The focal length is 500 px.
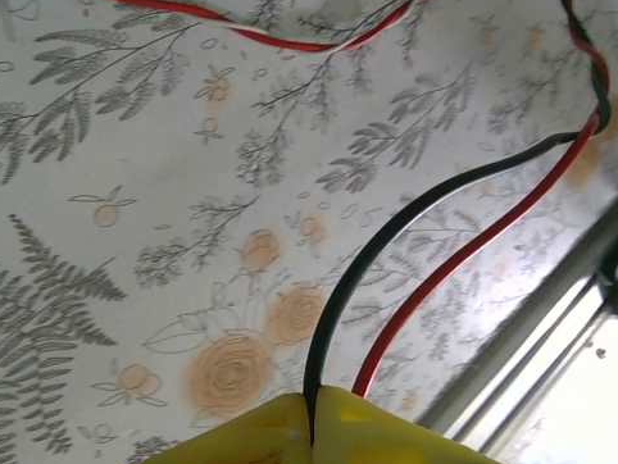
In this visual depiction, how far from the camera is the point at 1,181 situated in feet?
0.538

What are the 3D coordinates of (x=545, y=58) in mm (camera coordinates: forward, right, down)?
(290, 137, -101)

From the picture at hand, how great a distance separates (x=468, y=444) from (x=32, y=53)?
1.051ft

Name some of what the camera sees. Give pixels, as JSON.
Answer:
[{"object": "black cable", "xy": [391, 224]}]

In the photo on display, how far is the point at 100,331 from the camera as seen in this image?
0.624 feet

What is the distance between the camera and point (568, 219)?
0.333 m

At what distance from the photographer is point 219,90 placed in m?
0.196

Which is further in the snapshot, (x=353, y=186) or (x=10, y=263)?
(x=353, y=186)

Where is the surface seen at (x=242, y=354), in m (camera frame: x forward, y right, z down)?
(0.224, -0.030, 0.055)

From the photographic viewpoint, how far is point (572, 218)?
0.335 m

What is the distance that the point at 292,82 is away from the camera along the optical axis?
0.211m

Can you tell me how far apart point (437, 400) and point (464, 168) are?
139mm

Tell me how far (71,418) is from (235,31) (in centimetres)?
16.3

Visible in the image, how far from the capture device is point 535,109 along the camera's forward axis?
0.294 m

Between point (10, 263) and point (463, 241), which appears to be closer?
point (10, 263)

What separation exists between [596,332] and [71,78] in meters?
0.390

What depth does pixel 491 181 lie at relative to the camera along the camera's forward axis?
0.941 feet

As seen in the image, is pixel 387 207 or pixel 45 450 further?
pixel 387 207
